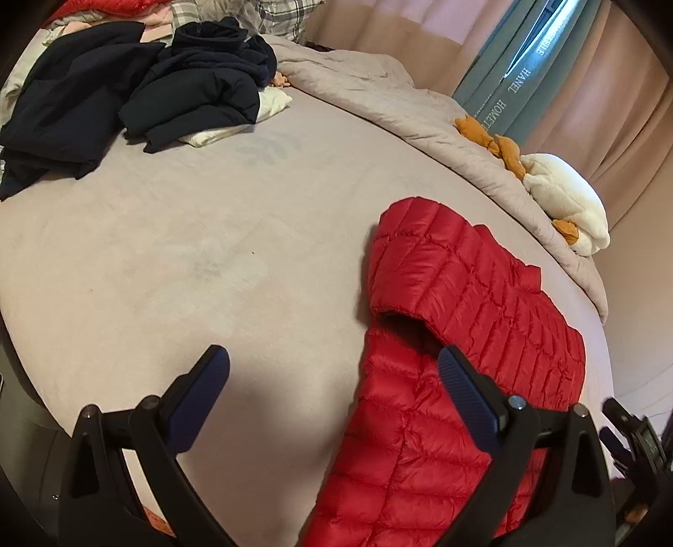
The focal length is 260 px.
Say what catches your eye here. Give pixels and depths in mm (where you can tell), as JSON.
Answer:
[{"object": "jacket", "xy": [454, 320], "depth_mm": 220}, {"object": "bunched grey duvet", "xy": [379, 84]}]

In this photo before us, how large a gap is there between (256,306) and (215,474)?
156 millimetres

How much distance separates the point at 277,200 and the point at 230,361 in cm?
21.2

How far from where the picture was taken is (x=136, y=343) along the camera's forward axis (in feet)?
0.549

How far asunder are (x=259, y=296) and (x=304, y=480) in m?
0.172

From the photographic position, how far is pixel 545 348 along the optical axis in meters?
0.256

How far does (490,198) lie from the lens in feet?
2.058

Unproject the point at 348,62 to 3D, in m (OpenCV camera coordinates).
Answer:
(0.044, -0.871, 0.794)

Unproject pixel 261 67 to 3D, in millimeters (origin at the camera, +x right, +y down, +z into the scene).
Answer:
(-159, -435, 394)

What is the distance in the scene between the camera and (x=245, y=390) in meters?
0.185

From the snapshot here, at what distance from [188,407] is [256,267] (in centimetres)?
19.7

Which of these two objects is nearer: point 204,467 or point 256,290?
point 204,467

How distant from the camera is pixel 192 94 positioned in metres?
0.285

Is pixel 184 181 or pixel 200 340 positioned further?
pixel 184 181

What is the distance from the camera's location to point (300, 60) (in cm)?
56.6

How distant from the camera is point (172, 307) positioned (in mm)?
198

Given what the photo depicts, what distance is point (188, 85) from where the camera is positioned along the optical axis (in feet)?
0.905

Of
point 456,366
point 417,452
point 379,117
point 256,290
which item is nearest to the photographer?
point 456,366
